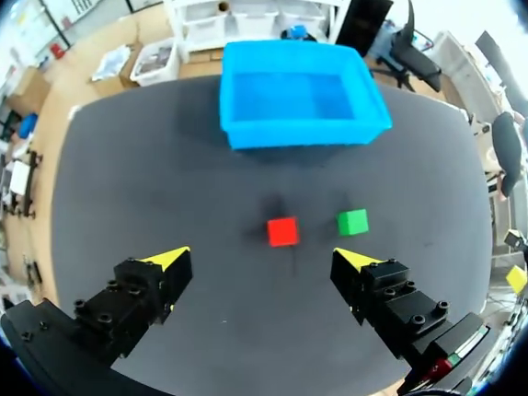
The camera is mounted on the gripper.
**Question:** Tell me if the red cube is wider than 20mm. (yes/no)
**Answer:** Yes.

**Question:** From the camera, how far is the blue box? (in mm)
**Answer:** 298

